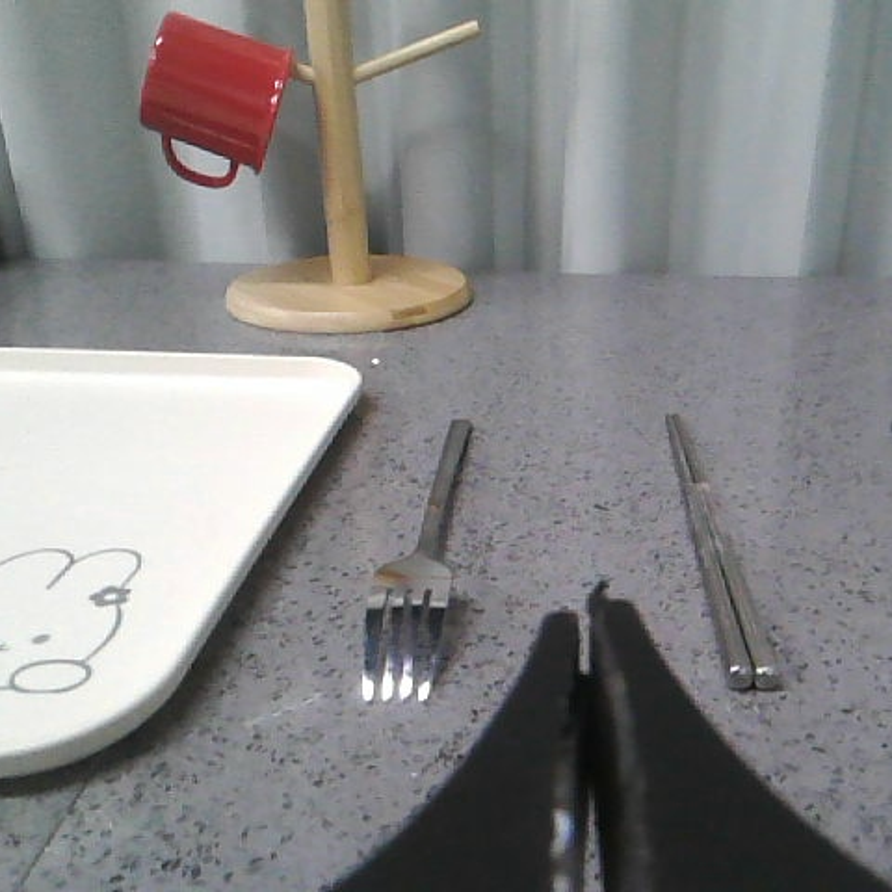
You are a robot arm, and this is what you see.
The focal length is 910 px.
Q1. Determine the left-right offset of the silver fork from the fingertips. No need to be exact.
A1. Left by 52 mm.

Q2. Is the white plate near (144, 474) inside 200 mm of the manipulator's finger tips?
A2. No.

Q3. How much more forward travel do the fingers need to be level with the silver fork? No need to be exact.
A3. 139 mm.

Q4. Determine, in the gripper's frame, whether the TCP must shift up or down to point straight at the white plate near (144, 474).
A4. Down.

